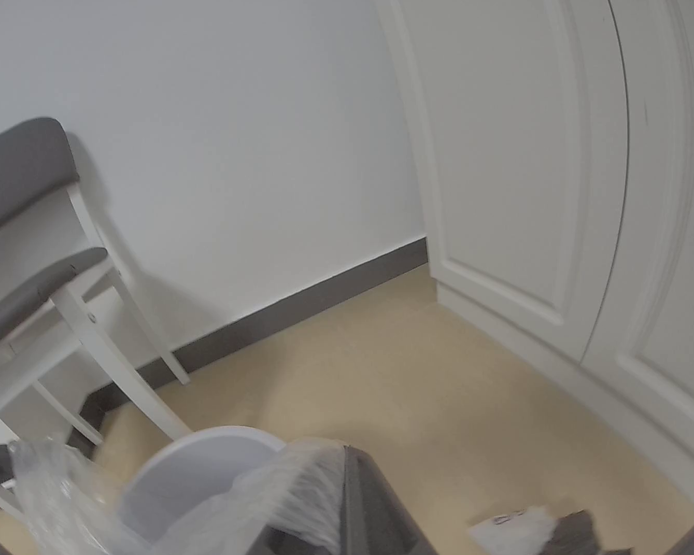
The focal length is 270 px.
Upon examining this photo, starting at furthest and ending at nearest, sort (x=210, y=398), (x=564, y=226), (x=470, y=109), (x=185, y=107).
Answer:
(x=210, y=398) → (x=185, y=107) → (x=470, y=109) → (x=564, y=226)

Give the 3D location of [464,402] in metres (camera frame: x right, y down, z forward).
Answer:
(0.214, 0.218, 0.425)

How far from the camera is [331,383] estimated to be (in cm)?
54.6

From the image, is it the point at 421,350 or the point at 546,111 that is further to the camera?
the point at 421,350

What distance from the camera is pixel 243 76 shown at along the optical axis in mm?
528

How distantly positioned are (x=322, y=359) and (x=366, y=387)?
0.490ft

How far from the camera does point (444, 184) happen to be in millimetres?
498

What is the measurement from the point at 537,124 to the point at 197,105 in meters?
0.647

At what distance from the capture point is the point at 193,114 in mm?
513

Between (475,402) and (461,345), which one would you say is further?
(461,345)

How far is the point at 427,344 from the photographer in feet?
1.913

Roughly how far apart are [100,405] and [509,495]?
3.450 ft

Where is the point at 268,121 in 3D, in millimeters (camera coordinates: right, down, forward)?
(-182, -378, 588)

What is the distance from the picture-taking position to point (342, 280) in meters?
0.809

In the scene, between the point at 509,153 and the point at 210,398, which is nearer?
the point at 509,153

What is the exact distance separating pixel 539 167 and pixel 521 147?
3.8cm

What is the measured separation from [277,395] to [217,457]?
346mm

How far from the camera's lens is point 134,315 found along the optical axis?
21.03 inches

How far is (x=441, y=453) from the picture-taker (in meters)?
0.355

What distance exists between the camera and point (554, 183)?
11.62 inches

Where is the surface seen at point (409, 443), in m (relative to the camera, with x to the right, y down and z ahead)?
(0.106, 0.270, 0.385)

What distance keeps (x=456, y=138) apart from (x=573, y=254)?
260 mm

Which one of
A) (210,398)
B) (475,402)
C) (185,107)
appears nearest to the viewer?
(475,402)
